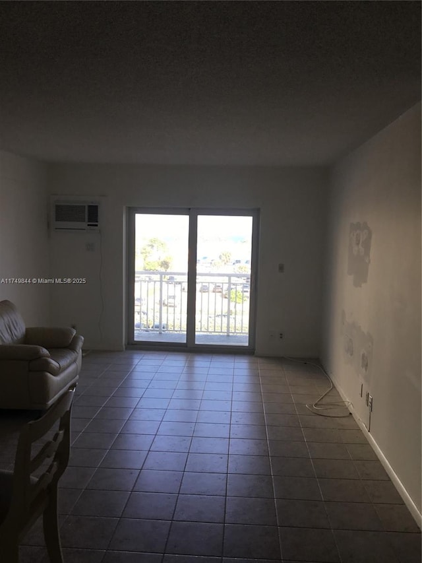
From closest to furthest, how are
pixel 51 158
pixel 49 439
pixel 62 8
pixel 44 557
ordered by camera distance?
pixel 62 8 < pixel 44 557 < pixel 49 439 < pixel 51 158

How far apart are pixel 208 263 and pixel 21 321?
2542 mm

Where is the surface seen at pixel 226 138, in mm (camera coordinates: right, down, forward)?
(138, -1276, 3984)

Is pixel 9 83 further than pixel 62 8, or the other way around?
pixel 9 83

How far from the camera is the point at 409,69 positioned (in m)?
2.25

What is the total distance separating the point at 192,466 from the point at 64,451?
1.30 m

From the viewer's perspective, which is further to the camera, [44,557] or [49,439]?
[49,439]

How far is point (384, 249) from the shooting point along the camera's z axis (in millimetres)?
3268

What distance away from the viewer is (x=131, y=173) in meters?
5.87

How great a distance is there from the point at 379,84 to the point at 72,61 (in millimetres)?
1654

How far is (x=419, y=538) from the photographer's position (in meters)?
2.34

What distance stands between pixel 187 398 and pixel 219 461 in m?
1.23

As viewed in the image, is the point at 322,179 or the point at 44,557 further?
the point at 322,179

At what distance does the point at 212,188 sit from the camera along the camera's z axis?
5.83 meters

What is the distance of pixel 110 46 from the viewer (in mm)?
2070

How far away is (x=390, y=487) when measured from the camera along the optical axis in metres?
2.84

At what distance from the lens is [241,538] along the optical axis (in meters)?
2.30

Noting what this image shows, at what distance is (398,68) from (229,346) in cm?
442

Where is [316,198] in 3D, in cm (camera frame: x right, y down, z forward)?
(135, -107, 573)

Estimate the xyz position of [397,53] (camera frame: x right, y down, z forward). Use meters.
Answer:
(0.86, -1.05, 2.06)

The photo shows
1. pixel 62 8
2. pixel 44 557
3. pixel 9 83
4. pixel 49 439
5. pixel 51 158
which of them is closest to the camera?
pixel 62 8

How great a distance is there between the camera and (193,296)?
6.13 m

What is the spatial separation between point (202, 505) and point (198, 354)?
137 inches
